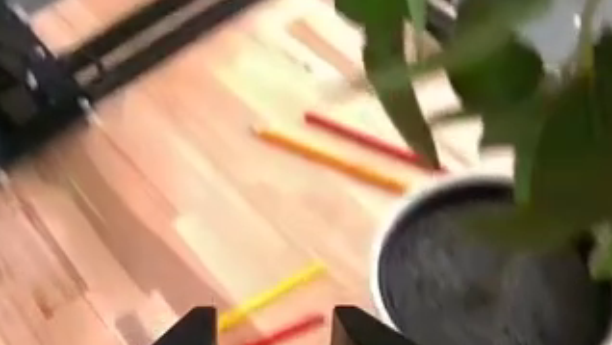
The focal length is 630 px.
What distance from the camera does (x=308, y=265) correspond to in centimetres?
50.5

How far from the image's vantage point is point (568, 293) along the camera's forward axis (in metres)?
0.355

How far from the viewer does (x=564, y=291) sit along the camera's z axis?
1.169 ft

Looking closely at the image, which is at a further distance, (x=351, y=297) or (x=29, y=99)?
(x=29, y=99)

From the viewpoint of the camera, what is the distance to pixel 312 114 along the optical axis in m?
0.599

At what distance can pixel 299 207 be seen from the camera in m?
0.541

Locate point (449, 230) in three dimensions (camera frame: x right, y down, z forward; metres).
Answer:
(0.084, 0.035, 0.382)

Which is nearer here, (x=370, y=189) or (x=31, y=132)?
(x=370, y=189)

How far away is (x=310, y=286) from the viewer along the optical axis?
49.5 cm

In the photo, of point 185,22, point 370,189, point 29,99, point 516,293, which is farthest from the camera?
point 185,22

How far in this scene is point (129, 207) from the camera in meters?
0.552

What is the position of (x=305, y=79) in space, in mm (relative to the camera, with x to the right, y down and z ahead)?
(-3, -90, 631)

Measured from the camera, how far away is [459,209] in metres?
0.390

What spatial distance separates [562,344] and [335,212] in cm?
23.1

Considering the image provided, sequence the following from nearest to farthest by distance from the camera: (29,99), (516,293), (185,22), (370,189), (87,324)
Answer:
(516,293)
(87,324)
(370,189)
(29,99)
(185,22)

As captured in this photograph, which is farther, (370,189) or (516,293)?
(370,189)

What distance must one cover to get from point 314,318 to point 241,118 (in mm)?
221

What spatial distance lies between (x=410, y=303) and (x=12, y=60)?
0.431 meters

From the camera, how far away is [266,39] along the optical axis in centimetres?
67.0

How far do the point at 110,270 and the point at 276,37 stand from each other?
305 mm

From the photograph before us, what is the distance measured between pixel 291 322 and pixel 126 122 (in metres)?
0.276

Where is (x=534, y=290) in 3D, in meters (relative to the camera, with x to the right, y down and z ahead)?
(0.124, 0.065, 0.358)

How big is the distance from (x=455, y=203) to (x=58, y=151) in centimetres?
39.8
